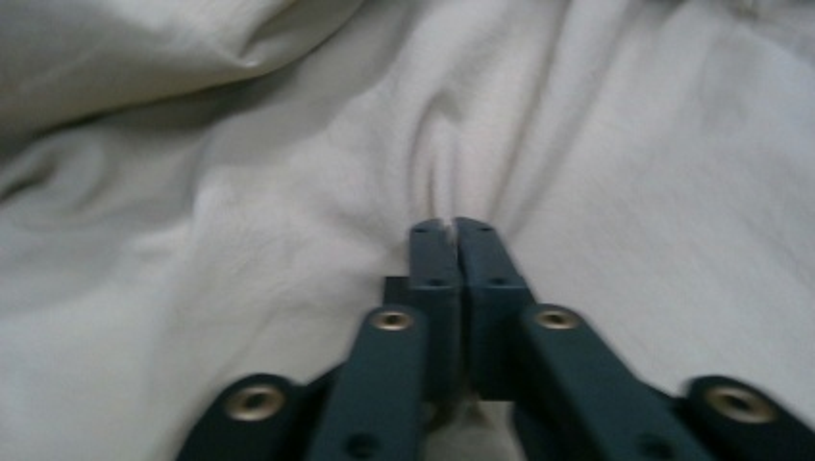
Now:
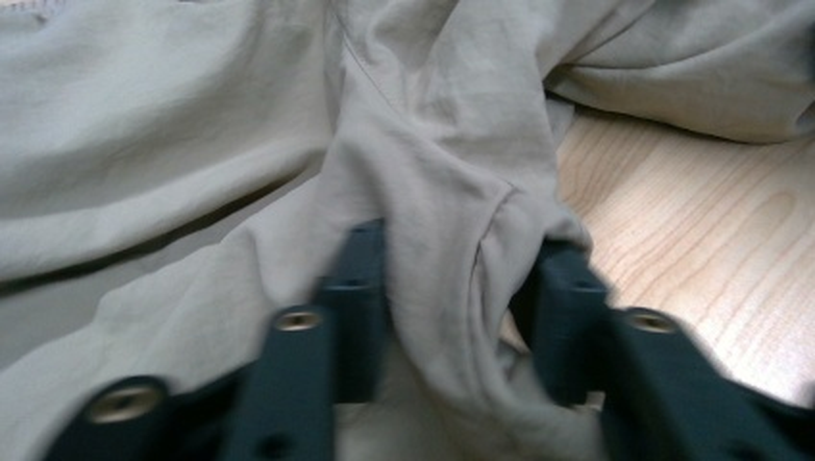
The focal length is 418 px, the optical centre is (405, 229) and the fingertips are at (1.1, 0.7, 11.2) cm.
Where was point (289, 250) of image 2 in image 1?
[581, 85]
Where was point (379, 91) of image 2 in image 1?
out of view
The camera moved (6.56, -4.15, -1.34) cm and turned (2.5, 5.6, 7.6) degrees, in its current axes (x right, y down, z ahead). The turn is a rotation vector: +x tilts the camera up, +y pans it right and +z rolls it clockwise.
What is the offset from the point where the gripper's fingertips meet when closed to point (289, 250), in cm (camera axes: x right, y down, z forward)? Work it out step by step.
Same point in image 1: (581, 85)
Lens distortion: small
Without the rotation = (581, 85) rotated by (-2.5, -5.6, -7.6) degrees = (514, 91)
Disparity in x = 514 − 289 = 225 px
Pixels from centre = 514 − 405 = 109 px
Depth = (focal length × move right − pixels from centre × move ahead) / disparity = (418 × 6.56 − 109 × (-1.34)) / 225 = (2742.08 − (-146.06)) / 225 = 2888.14 / 225 = 12.8 cm
Right of the camera = (x − centre x) × depth / focal length = (289 − 405) × 12.8 / 418 = -3.6 cm
Down from the camera = (y − centre y) × depth / focal length = (250 − 229) × 12.8 / 418 = 0.6 cm
Offset = (right, down, depth) − fingertips = (-3.6, 0.6, 12.8) − (1.1, 0.7, 11.2) = (-4.7, -0.1, 1.6) cm
Between the fingers? maybe
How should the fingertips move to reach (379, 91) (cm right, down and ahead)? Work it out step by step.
Same point in image 1: out of view, so can't triangulate
Depth ≈ 12.8 cm
Right of the camera = (x − centre x) × depth / focal length = (379 − 405) × 12.8 / 418 = -0.8 cm
Down from the camera = (y − centre y) × depth / focal length = (91 − 229) × 12.8 / 418 = -4.2 cm
Offset = (right, down, depth) − fingertips = (-0.8, -4.2, 12.8) − (1.1, 0.7, 11.2) = (-1.9, -4.9, 1.6) cm
Between the fingers? no
